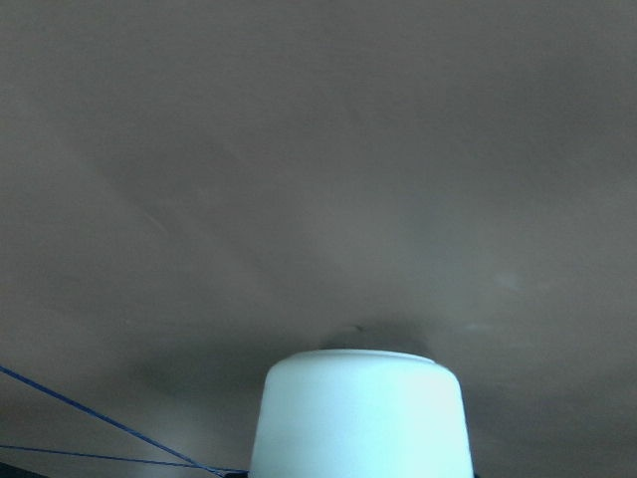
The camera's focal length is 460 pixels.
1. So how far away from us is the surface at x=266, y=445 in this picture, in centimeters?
Depth: 11.6 cm.
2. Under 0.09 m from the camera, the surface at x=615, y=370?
No
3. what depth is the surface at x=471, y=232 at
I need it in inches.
Around 3.8 in.
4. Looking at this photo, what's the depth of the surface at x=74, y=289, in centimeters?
Estimated at 14.9 cm.
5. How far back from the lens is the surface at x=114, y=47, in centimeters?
Close to 7.4 cm.
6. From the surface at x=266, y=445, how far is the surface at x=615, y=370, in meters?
0.106 m or so.
